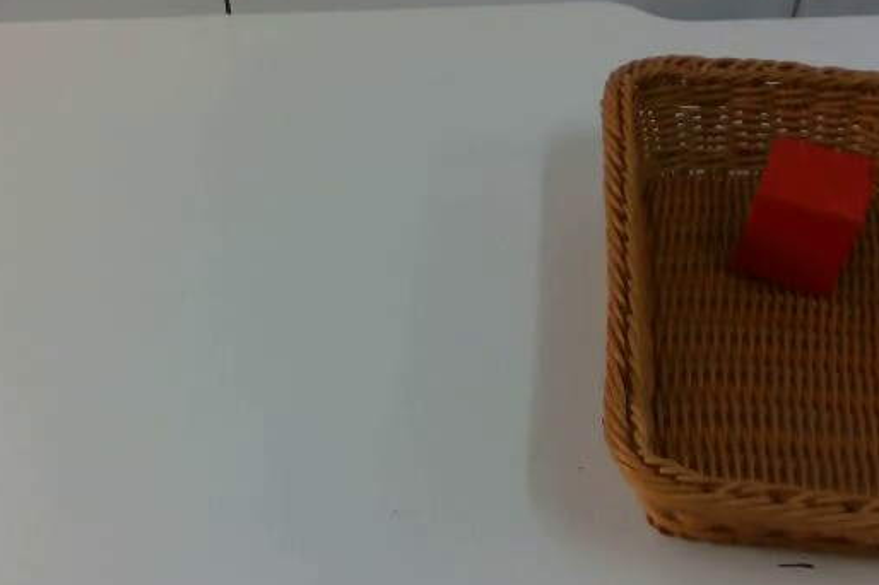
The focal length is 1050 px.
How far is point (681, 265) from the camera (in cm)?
53.8
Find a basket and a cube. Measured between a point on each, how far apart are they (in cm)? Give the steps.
Basket: at (758, 301), depth ≈ 52.0 cm
Cube: at (804, 211), depth ≈ 48.4 cm
Offset across the image ≈ 3.9 cm
Depth offset = 52.0 − 48.4 = 3.6 cm
Total distance = √(offset across the image² + depth offset²) = √(3.9² + 3.6²) = 5.3 cm
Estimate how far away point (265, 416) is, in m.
0.502
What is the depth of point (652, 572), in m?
0.443
